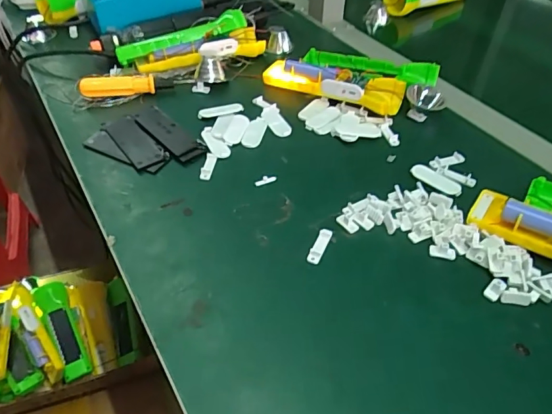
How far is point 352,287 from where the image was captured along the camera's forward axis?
1.130 feet

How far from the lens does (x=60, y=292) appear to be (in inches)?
30.53

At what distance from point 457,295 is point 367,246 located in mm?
78

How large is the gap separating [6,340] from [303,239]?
585 millimetres

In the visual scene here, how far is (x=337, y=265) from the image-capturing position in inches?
14.25

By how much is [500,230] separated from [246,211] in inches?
8.39

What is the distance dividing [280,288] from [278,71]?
11.93 inches

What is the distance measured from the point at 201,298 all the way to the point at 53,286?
555mm

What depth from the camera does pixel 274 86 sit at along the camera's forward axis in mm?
547

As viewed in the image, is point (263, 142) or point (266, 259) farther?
point (263, 142)

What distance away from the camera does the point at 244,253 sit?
366 mm

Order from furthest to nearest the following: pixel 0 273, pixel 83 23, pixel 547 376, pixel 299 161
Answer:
pixel 0 273 → pixel 83 23 → pixel 299 161 → pixel 547 376

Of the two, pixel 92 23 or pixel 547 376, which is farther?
pixel 92 23

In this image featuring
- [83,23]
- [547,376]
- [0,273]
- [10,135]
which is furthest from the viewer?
[10,135]

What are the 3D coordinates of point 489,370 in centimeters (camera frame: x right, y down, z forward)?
(14.1, 10.8, 29.9)

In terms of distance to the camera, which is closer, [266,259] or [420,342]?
[420,342]

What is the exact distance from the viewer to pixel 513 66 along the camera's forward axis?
2.981 feet

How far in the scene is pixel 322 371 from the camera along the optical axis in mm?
302

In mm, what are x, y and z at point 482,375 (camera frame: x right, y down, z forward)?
(135, 110, 296)

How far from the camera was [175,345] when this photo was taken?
308 mm

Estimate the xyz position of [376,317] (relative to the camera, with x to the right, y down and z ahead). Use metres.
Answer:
(0.072, 0.079, 0.324)

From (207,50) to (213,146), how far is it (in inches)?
6.88

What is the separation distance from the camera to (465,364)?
0.301 m
